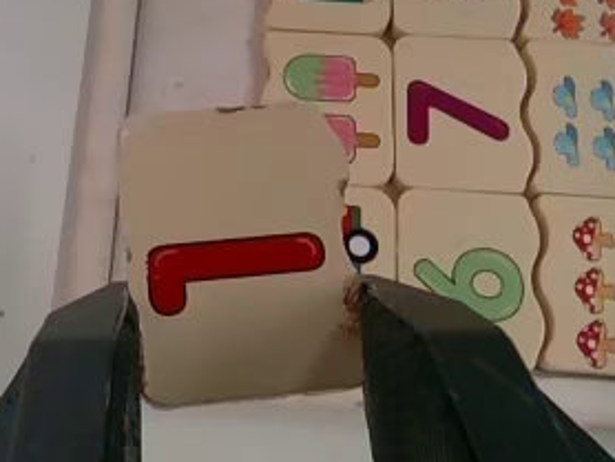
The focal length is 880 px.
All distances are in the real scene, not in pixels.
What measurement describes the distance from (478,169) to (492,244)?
1.6 centimetres

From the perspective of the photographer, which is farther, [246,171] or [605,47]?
[605,47]

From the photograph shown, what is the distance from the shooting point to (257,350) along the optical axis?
9.9 cm

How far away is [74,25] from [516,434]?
14.8 centimetres

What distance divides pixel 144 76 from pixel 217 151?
0.297ft

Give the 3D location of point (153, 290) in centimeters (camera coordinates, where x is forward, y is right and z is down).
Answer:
(9.7, -1.7, 0.7)

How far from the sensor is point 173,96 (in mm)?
184

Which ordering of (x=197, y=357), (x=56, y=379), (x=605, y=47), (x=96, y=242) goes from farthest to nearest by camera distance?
1. (x=605, y=47)
2. (x=96, y=242)
3. (x=197, y=357)
4. (x=56, y=379)

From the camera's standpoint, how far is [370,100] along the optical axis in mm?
188

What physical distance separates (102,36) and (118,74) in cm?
1.0

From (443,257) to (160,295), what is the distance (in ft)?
0.303

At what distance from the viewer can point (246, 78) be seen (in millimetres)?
187

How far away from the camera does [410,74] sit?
0.191m

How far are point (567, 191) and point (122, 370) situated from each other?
13.0cm

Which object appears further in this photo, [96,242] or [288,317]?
[96,242]

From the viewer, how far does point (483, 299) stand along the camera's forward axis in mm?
177

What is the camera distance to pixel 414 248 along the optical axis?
7.01 inches

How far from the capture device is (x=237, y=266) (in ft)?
0.323

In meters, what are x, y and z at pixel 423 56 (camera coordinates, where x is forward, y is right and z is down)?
(0.193, 0.024, -0.038)

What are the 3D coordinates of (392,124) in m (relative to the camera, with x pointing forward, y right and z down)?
(0.187, 0.017, -0.022)

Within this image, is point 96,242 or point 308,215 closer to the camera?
point 308,215

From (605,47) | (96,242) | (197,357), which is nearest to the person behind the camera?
(197,357)

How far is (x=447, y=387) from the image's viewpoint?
0.076 metres
